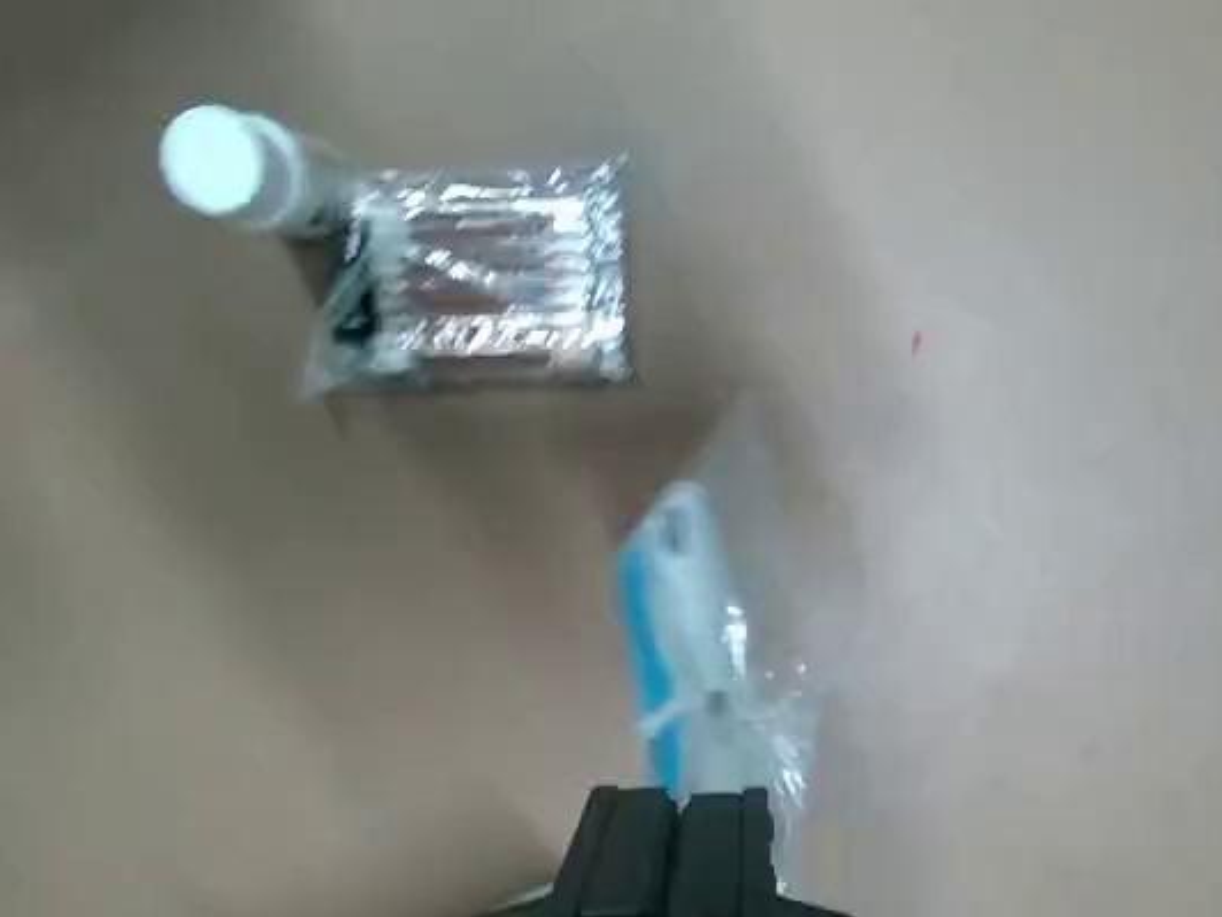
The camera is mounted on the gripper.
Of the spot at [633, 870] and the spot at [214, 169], the spot at [633, 870] is higher.
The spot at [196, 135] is 5.7 cm above the table.
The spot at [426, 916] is 0.0 cm above the table.
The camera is 30.9 cm above the table.
